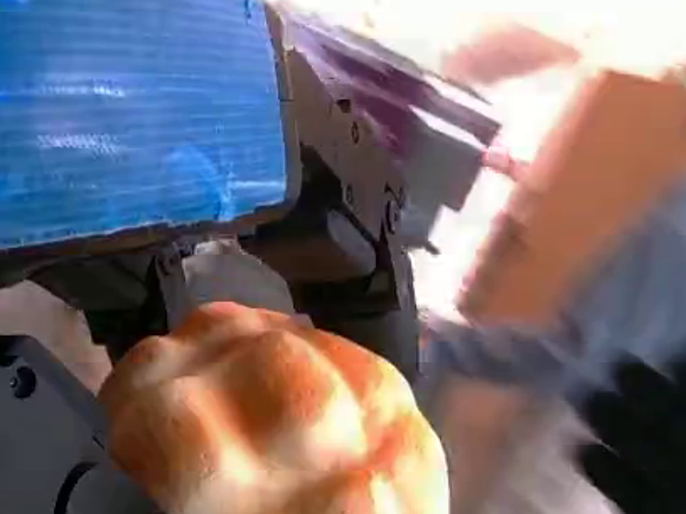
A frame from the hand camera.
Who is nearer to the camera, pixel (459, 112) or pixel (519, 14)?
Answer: Pixel (459, 112) sits closer.
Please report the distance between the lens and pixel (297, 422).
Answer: Roughly 0.11m.
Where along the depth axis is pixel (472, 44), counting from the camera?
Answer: Approximately 3.82m.
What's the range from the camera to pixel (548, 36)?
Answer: The camera is 3.85m from pixel (548, 36).
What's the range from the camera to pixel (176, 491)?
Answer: Somewhere near 0.10m.
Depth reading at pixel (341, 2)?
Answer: Roughly 3.65m.
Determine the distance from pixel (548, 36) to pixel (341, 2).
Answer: I'd say 1.17m.
